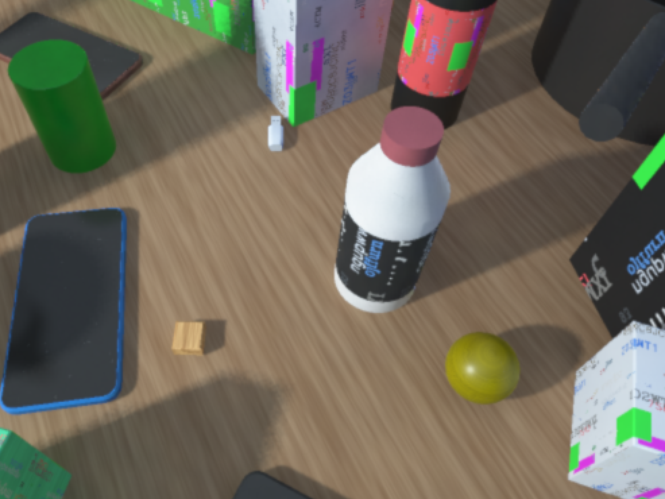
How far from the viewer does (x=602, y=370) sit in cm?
33.8

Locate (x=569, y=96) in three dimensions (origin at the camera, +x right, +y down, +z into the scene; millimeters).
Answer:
(206, -133, 506)

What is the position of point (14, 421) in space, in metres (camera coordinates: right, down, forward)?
(-0.191, 0.103, 0.331)

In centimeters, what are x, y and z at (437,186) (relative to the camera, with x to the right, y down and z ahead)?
(5.6, -3.3, 30.6)

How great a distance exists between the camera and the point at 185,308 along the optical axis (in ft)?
1.252

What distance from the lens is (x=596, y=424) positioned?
32.4 cm

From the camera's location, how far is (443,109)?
1.544 feet

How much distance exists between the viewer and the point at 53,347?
350 mm

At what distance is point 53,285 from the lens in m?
0.374

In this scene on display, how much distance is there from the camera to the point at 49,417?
0.335 metres

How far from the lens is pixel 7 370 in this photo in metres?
0.340

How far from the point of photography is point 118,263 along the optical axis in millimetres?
387
